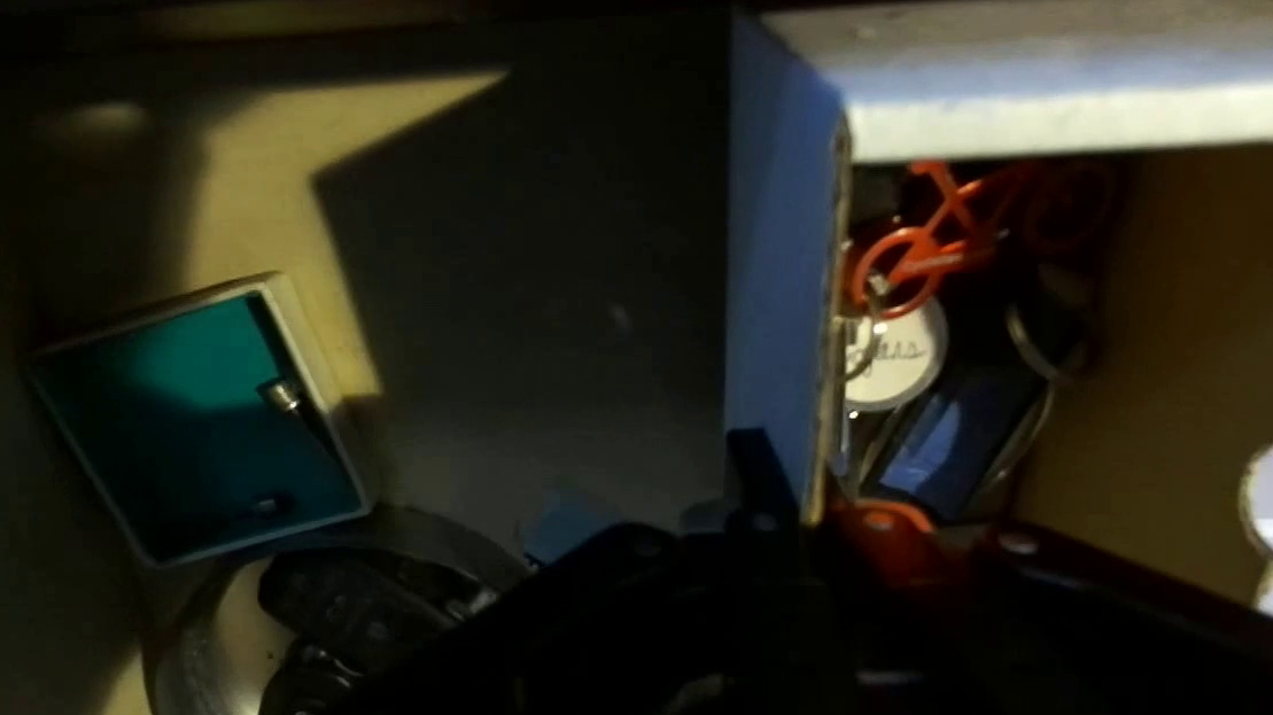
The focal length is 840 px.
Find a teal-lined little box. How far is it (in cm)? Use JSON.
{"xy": [192, 426], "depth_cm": 24.0}
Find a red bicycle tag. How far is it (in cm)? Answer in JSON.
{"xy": [930, 250], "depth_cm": 19.8}
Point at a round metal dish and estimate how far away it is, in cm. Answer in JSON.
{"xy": [214, 667], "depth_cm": 27.2}
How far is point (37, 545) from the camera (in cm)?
22.9
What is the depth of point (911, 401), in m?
0.219
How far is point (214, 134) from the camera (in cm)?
21.9
